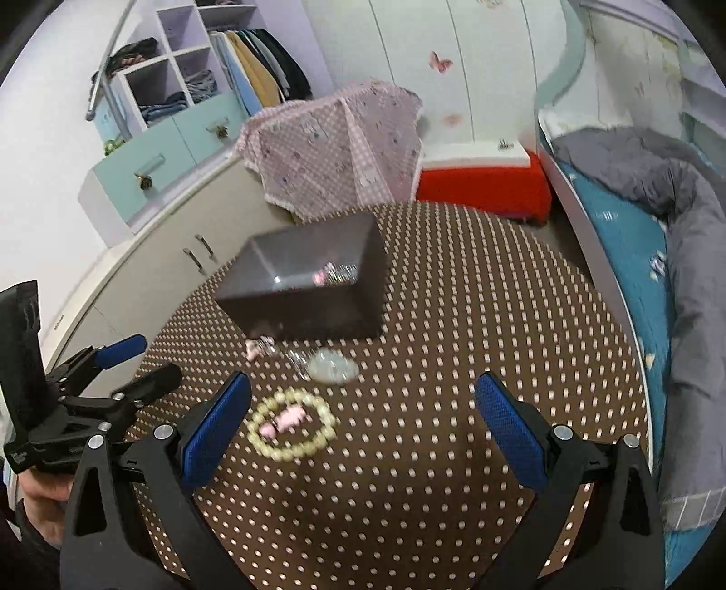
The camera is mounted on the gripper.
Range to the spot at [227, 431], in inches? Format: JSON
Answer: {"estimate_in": 3.3}
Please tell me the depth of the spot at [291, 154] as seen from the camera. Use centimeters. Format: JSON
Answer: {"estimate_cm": 96.3}
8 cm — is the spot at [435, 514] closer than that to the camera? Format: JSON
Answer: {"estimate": false}
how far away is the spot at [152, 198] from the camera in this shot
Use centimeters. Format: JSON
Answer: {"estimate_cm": 70.7}
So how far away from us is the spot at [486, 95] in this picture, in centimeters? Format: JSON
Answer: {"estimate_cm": 110.1}
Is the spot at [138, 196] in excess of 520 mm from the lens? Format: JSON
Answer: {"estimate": true}
